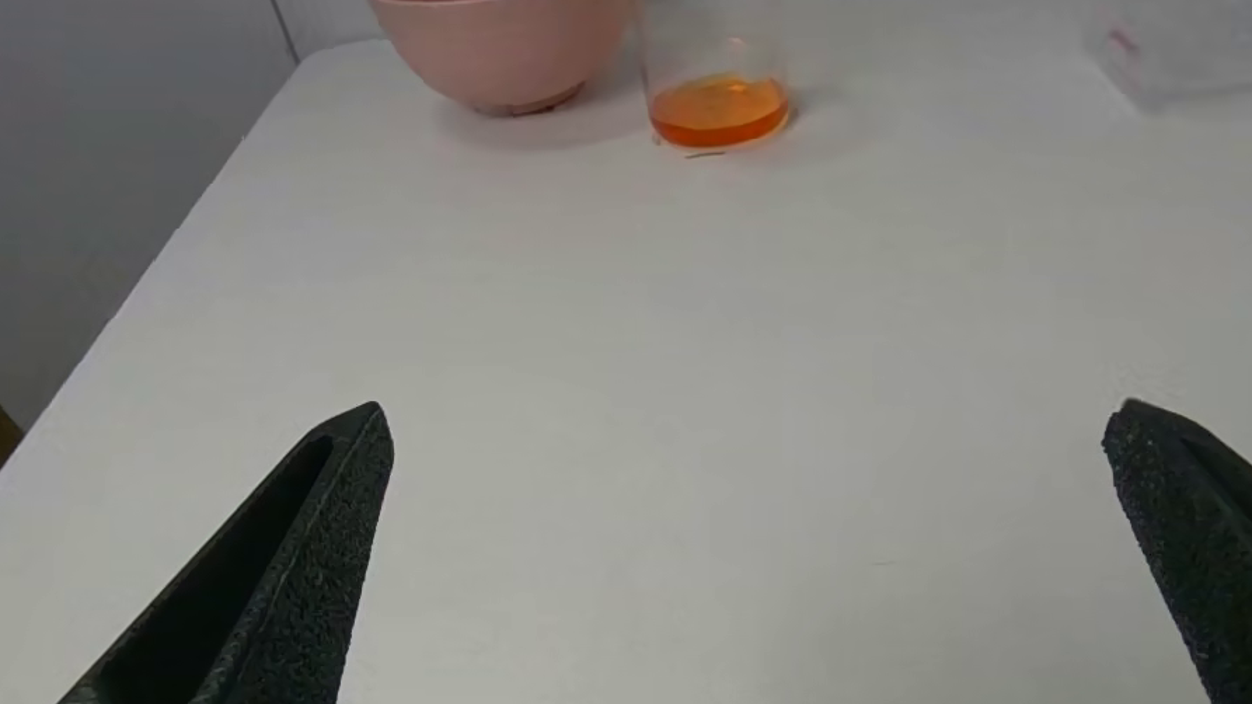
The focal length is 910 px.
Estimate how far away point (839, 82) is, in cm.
49.0
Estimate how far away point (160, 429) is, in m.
0.35
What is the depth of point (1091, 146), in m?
0.41
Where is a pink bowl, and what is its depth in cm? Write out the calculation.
Pixel: (508, 52)
Opposite edges: (387, 37), (621, 37)
Span in the image = 621 - 387 = 234 px
True span ≈ 12.4 cm
Distance from the camera = focal length · true span / span in the image = 910 · 12.4 / 234 = 48.2 cm
